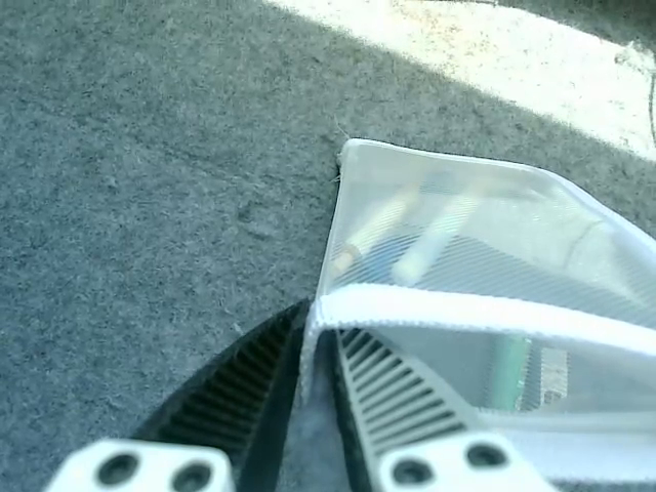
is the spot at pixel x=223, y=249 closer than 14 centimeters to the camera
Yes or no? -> No.
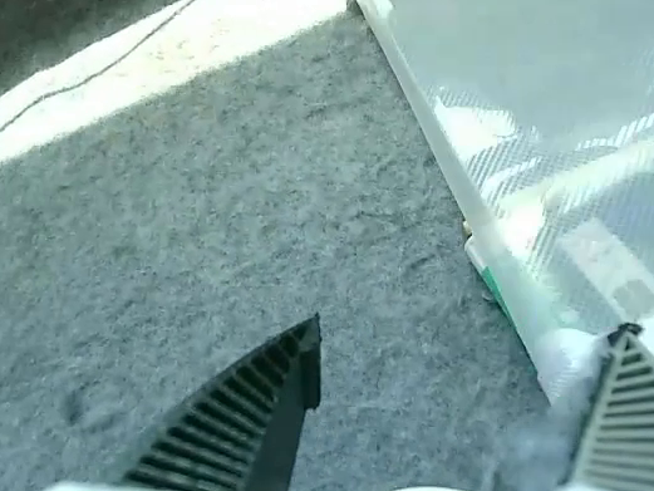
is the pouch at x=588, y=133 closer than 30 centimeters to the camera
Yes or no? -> Yes.
